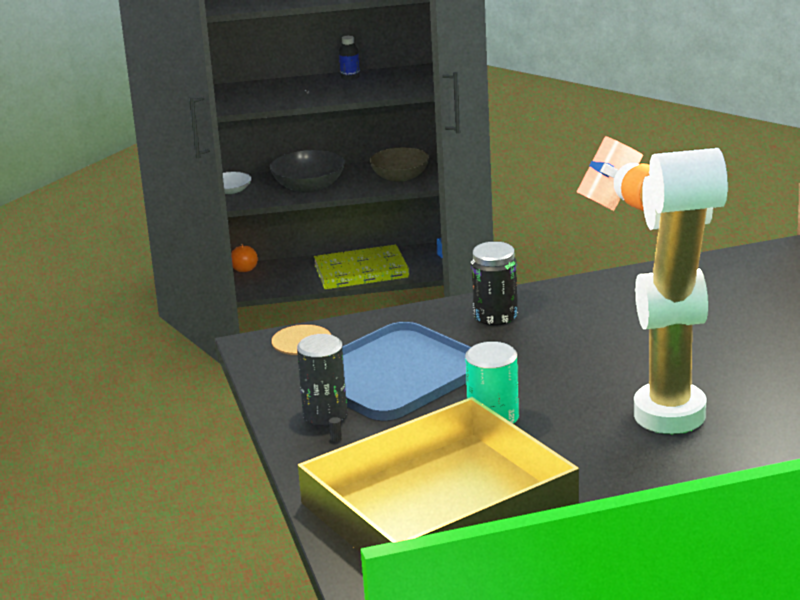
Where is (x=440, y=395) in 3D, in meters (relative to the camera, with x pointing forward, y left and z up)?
(2.770, -0.061, -0.143)

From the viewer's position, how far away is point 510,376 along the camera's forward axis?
8.667 feet

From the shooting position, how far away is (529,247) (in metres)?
5.069

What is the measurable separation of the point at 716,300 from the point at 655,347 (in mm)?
427

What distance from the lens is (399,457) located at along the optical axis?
102.20 inches

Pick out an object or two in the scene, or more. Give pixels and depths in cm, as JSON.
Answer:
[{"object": "mug", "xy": [601, 183], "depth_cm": 291.1}, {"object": "can", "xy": [494, 378], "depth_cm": 263.1}]

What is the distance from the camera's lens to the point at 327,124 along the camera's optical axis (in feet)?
16.083

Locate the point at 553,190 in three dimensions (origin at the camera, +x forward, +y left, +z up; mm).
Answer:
(5408, -450, 321)

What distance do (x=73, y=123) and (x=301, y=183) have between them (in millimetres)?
1239

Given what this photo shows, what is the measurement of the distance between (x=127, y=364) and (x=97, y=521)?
2.307 feet

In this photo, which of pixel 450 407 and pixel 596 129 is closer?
pixel 450 407

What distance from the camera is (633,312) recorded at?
2.979m

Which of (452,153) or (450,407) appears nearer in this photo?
(450,407)

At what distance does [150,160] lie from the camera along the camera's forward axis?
4553mm

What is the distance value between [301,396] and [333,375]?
0.069 metres

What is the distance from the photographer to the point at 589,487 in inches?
99.42

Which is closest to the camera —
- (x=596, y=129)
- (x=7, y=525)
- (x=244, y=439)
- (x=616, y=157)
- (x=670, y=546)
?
(x=670, y=546)

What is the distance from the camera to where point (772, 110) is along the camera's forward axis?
18.936ft
